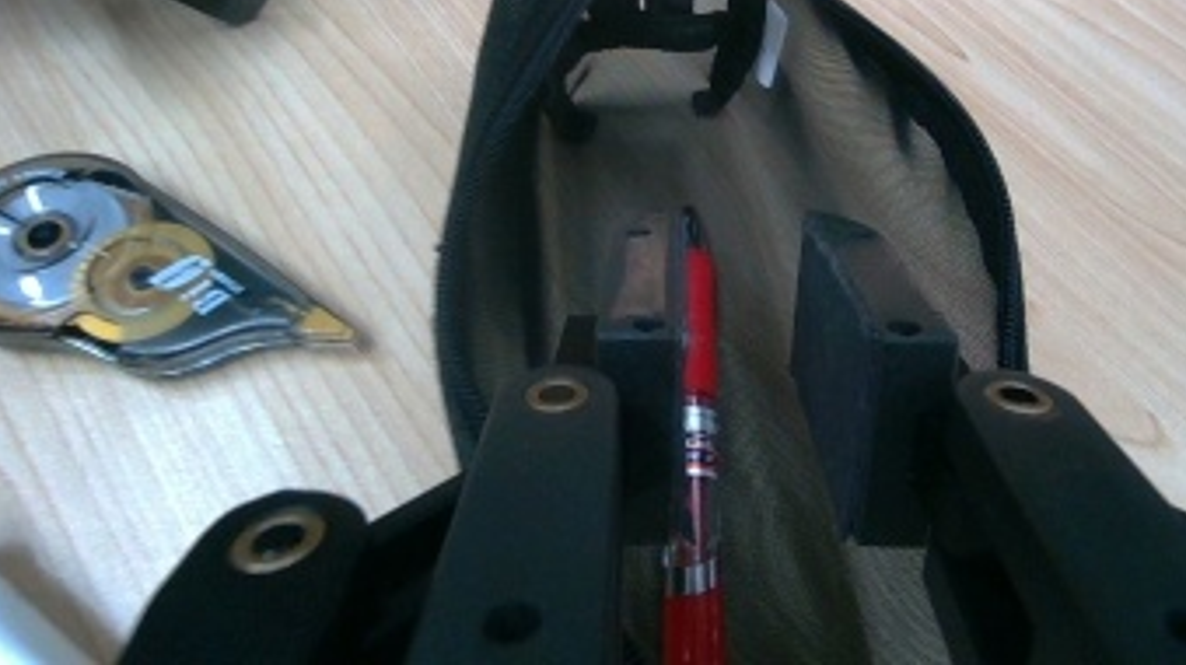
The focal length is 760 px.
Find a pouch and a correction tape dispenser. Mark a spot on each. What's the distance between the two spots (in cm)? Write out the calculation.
Pouch: pixel (914, 120), depth ≈ 14.3 cm
Correction tape dispenser: pixel (106, 267), depth ≈ 17.6 cm
Gap in the image plane ≈ 18.0 cm
Depth gap = 17.6 - 14.3 = 3.3 cm
Distance = √(gap in the image plane² + depth gap²) = √(18.0² + 3.3²) = 18.3 cm
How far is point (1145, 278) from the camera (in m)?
0.21
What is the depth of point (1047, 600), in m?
0.05
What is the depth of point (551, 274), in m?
0.19
